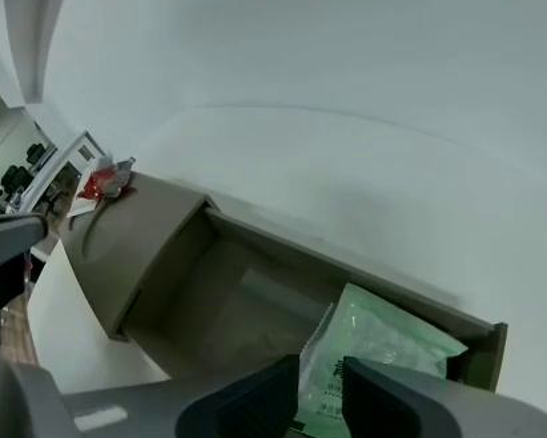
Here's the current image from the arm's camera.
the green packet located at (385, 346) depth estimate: 3 inches
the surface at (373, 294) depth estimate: 4 inches
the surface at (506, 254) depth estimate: 4 inches
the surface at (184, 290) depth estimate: 7 inches
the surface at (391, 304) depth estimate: 4 inches
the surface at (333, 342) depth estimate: 4 inches
